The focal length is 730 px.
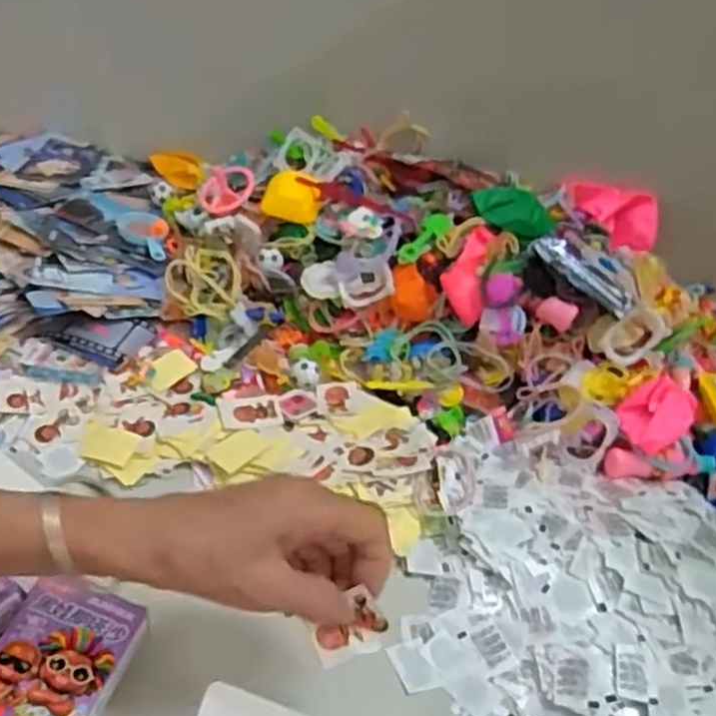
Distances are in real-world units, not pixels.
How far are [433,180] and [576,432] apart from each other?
9.39 inches

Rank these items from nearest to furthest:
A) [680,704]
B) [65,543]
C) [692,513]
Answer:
[65,543] < [680,704] < [692,513]

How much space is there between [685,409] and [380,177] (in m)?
0.306

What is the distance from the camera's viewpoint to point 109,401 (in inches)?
21.03

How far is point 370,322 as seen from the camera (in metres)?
0.614

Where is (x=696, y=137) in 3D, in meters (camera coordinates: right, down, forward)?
(0.274, -0.171, 0.712)

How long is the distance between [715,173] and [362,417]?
40.2 cm

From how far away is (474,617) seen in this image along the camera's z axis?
44.4 cm

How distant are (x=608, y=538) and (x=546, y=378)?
0.137 metres

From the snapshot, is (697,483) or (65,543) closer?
(65,543)

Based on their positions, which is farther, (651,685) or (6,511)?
(651,685)

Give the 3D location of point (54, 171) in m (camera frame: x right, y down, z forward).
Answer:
(-0.299, -0.175, 0.718)

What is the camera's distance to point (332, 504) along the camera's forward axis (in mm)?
319

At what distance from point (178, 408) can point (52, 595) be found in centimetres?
18.9

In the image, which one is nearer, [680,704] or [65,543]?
[65,543]

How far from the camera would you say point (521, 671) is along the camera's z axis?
0.421 m

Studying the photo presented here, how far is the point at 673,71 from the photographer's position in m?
0.679

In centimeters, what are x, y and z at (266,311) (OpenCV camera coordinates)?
(-7.8, -3.2, 59.8)

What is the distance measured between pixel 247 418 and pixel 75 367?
0.477ft

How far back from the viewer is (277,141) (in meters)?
0.667

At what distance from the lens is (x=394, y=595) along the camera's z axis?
453 millimetres

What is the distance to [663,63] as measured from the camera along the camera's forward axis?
674 mm

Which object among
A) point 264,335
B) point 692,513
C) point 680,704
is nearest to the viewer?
point 680,704
